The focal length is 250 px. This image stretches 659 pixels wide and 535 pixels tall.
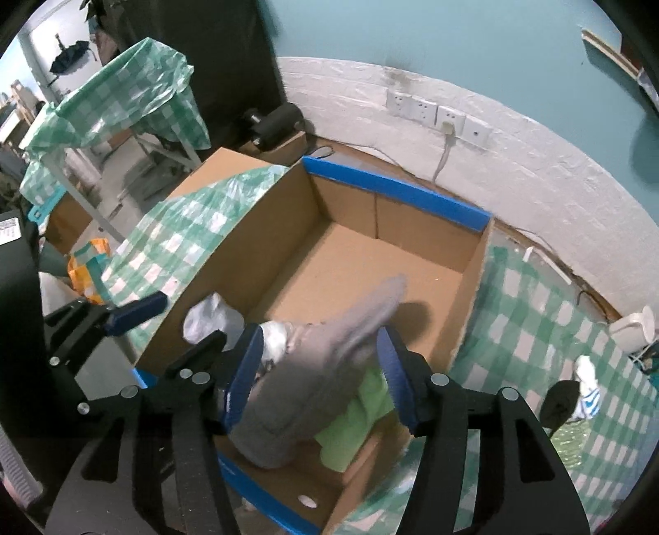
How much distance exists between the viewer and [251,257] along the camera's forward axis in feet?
0.92

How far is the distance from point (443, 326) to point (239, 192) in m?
0.38

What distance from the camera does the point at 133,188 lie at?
1.20m

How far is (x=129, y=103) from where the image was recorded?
14.66 inches

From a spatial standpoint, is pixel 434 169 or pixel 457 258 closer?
pixel 457 258

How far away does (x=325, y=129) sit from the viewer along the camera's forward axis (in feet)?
3.13

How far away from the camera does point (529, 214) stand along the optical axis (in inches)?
22.62

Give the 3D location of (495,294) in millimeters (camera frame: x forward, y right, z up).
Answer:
(252, 214, -34)

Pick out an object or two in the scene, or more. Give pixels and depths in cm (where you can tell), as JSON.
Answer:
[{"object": "checked desk", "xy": [531, 313], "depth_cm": 23.7}, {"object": "green cloth", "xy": [358, 420], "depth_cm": 21.2}, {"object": "grey sock", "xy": [325, 354]}, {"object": "cardboard box", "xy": [437, 247], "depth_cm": 26.9}]

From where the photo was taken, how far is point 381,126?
75.8 cm

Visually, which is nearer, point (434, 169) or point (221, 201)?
point (221, 201)

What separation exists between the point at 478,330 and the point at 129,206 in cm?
157.9

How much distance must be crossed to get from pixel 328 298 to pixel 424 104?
2.125 feet

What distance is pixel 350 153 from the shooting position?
952mm

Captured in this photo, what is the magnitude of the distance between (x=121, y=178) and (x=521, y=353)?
83.41 inches

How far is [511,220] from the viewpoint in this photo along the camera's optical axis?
0.65 m

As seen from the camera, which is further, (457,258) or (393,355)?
(457,258)

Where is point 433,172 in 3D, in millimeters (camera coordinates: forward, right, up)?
(761, 390, 321)
